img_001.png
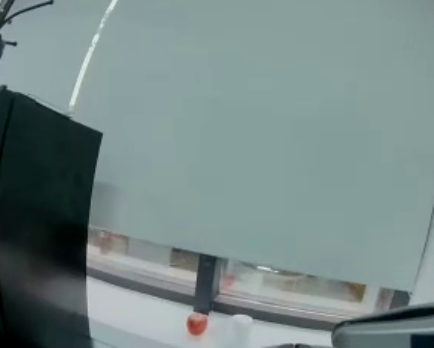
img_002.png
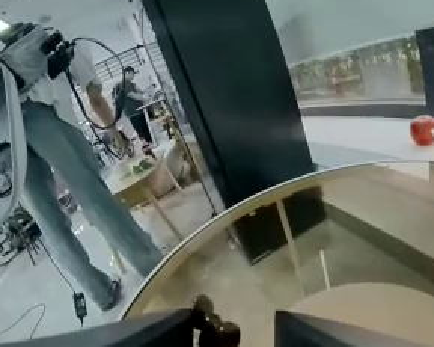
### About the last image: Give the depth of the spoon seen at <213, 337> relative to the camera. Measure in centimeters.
approx. 8.4 cm

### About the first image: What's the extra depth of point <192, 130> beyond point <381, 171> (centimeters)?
approx. 22.0 cm

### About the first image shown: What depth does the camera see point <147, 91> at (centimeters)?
approx. 104.8 cm

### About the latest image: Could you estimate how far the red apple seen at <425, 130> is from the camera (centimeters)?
approx. 44.2 cm

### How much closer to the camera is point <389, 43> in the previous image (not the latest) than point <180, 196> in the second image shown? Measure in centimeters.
134.5 cm

